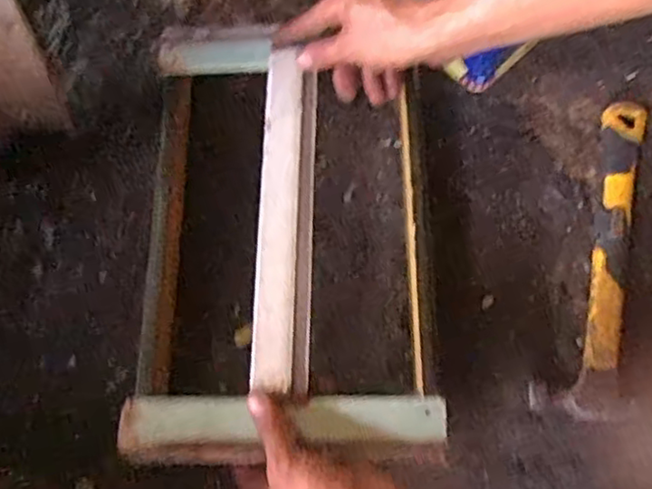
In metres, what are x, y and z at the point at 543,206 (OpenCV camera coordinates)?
(0.196, -0.034, 0.592)

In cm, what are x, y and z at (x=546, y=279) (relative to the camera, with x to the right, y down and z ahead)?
(19.0, 3.0, 56.8)

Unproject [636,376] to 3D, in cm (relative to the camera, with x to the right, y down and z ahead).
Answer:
(25.5, 10.8, 54.1)

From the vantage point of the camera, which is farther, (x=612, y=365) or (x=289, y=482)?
(x=612, y=365)

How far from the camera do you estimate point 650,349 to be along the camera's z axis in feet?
1.791

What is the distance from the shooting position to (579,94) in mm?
619

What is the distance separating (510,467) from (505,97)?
0.337 meters

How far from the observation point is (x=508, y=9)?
17.47 inches

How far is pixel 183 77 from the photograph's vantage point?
59.1 centimetres

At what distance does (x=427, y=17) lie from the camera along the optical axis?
18.62 inches

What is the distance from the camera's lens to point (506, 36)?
459 millimetres

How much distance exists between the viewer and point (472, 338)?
1.836 feet

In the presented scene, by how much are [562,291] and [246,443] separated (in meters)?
0.291

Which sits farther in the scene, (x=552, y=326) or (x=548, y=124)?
(x=548, y=124)

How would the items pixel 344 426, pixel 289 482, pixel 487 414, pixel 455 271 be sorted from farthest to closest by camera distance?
pixel 455 271, pixel 487 414, pixel 344 426, pixel 289 482

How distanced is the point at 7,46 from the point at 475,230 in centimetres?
42.3

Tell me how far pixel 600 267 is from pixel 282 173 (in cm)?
27.1

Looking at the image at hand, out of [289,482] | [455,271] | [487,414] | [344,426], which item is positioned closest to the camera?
[289,482]

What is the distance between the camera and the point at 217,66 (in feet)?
1.948

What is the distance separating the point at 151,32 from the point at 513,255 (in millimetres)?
421

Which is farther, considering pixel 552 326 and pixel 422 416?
pixel 552 326

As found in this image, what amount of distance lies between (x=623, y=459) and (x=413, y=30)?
369 mm

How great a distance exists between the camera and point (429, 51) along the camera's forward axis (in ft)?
1.592
